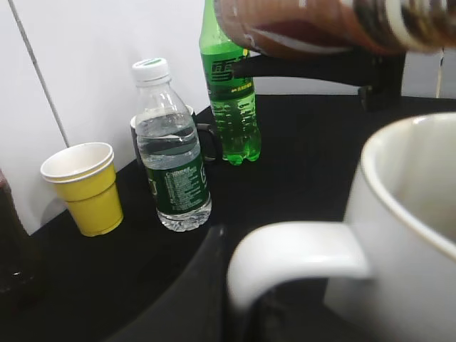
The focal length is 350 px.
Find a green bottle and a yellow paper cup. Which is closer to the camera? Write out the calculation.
Green bottle: pixel (232, 92), depth ≈ 44.3 cm
Yellow paper cup: pixel (82, 186), depth ≈ 35.1 cm
Depths: 35.1 < 44.3
Closer: yellow paper cup
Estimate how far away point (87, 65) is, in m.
0.457
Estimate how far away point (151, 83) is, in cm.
31.7
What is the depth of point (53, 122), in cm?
42.0
